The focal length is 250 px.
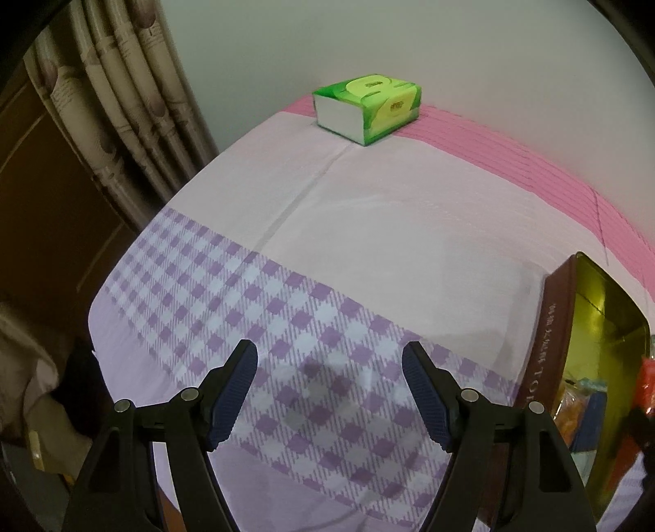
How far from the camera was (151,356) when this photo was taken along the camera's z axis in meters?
0.182

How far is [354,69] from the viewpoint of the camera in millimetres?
360

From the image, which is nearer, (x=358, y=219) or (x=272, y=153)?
(x=358, y=219)

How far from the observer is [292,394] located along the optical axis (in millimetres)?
163

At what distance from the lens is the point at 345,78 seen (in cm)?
38.8

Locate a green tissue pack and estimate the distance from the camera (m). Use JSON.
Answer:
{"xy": [368, 107], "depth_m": 0.244}

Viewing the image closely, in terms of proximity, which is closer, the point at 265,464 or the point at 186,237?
the point at 265,464

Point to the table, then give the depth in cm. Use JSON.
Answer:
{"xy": [368, 229], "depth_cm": 22.5}

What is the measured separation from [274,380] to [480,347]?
0.159m

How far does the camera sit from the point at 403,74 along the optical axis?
0.325 metres

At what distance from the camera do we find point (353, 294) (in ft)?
0.644

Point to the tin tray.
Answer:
(606, 327)

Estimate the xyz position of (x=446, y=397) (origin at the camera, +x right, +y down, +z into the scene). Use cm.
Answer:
(4.0, 4.1, 7.2)

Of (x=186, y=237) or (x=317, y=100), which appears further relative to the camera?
(x=317, y=100)

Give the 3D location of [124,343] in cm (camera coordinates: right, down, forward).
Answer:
(-20.9, 6.8, 18.9)

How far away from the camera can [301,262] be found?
21.4cm

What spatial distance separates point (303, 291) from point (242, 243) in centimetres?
8.1

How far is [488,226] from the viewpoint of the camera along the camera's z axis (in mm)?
219

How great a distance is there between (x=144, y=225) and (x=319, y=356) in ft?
2.863

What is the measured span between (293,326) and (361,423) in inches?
3.42
